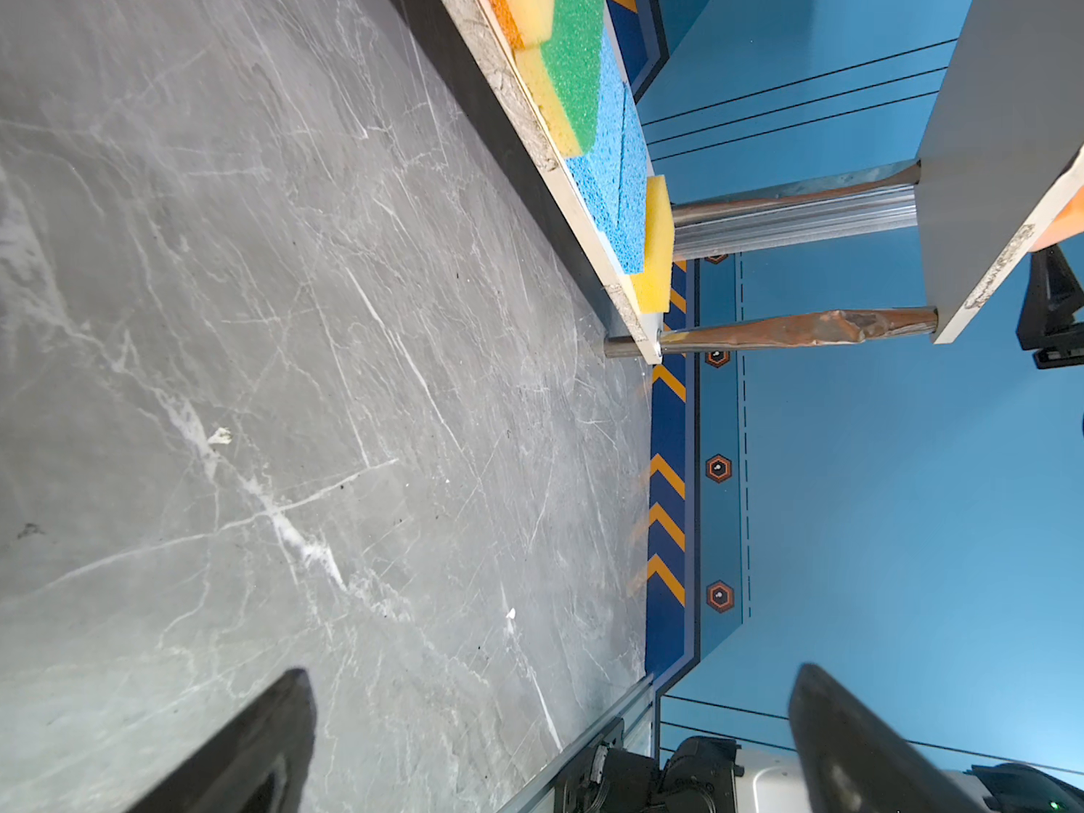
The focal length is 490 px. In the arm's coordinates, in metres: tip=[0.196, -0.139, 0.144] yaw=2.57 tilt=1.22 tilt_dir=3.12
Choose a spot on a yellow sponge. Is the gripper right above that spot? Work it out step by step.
Yellow sponge: pixel (652, 283)
Spot straight below the gripper: (128, 609)
Error right in the picture ≈ 0.355 m
Error up in the picture ≈ 0.183 m
Picture right, in the arm's axes = (cos(yaw), sin(yaw)) = (cos(2.57), sin(2.57)) = (-0.841, 0.541)
Picture up, in the arm's axes = (-sin(yaw), cos(yaw)) = (-0.541, -0.841)
Move = error right × picture right + error up × picture up = 0.355 × (-0.841, 0.541) + 0.183 × (-0.541, -0.841) = (-0.398, 0.038) m
New position = tip + move = (0.196, -0.139) + (-0.398, 0.038) = (-0.202, -0.101) m
Length of the move = √((-0.398)² + 0.038²) = 0.400 m
Lined up (within 0.02 m)? 0.400 ≥ 0.02, so no
